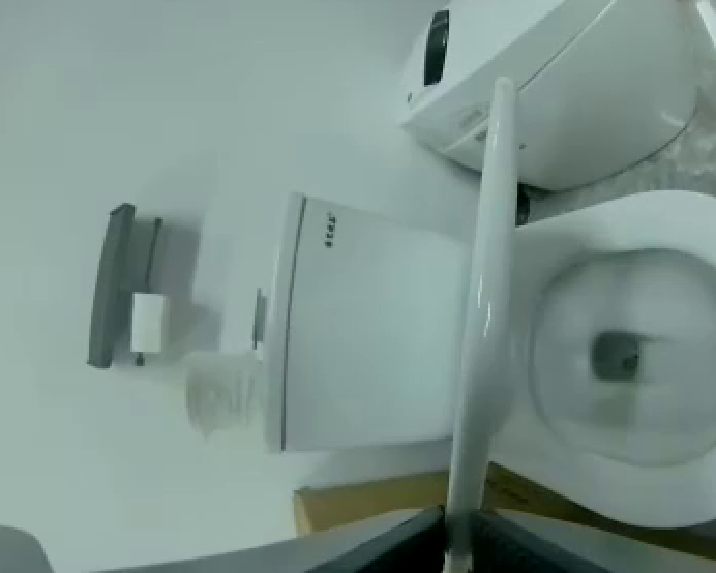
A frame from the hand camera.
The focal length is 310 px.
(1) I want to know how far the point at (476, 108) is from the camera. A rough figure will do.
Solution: Approximately 58 cm.
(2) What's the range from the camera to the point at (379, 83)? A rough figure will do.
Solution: Approximately 83 cm.
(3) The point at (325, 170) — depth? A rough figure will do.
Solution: Approximately 76 cm.
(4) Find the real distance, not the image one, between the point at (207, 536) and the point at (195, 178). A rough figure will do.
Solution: Approximately 75 cm.
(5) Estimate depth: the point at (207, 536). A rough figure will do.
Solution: Approximately 55 cm.
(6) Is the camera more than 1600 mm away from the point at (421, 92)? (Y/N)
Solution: N.
